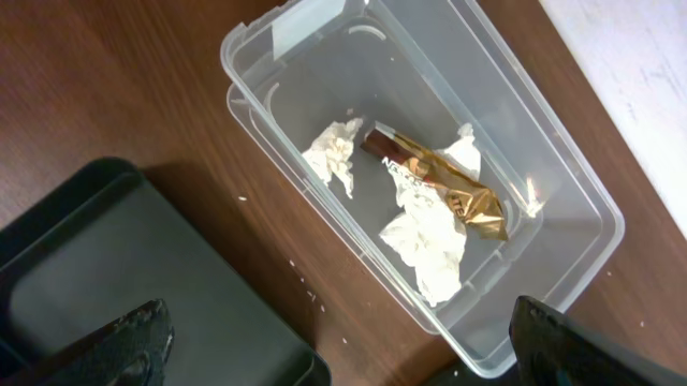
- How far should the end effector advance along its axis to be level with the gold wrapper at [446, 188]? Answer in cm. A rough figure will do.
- Approx. 23 cm
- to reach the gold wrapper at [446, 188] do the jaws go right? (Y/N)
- Y
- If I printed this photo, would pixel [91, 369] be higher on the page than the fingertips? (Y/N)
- N
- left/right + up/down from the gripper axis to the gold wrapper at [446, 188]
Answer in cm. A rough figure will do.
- 9 cm right / 7 cm down
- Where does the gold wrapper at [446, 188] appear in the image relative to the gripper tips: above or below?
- Above
